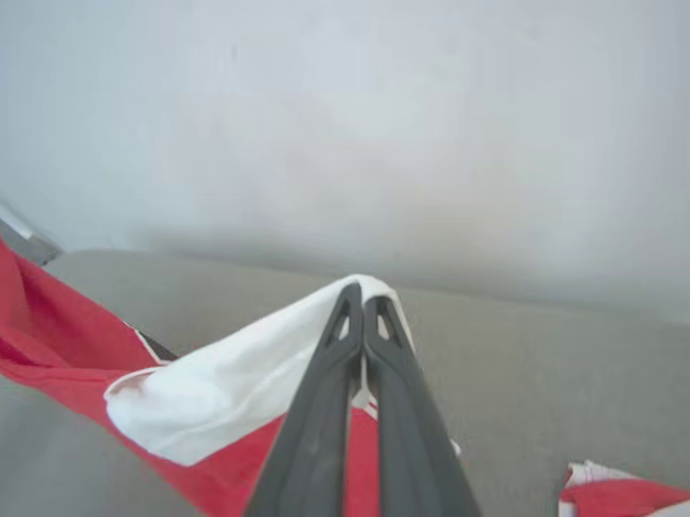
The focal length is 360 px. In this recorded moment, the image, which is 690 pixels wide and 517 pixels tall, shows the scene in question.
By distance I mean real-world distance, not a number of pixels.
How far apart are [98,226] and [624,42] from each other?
0.88 m

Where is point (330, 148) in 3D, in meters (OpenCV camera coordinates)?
(-0.017, -0.129, 0.417)

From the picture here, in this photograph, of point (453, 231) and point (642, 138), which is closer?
point (642, 138)

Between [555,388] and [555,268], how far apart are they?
14.0cm

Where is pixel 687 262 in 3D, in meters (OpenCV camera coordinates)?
(0.367, 0.004, 0.339)

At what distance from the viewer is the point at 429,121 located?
1.146 ft

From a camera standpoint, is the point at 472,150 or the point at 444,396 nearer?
the point at 472,150

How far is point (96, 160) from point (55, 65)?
150 mm

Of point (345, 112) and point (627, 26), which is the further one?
point (345, 112)

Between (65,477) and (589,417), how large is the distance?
1.903 ft

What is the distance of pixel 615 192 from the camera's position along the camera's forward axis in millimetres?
322

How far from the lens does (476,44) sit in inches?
11.40

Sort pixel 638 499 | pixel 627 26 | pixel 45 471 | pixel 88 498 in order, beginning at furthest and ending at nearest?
pixel 45 471, pixel 88 498, pixel 638 499, pixel 627 26

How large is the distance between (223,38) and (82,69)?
24.5cm

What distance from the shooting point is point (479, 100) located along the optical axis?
12.53 inches

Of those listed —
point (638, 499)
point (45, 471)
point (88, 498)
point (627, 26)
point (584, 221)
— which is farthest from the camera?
point (45, 471)

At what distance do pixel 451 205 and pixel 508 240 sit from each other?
0.08 meters

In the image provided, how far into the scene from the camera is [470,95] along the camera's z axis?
12.52 inches

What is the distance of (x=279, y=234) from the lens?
556 millimetres

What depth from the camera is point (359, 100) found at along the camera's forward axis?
1.194 ft

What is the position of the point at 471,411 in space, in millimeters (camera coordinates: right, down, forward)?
(135, 164, 368)

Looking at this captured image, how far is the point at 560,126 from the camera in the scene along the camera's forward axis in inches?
12.00

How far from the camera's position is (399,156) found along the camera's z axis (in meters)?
0.39
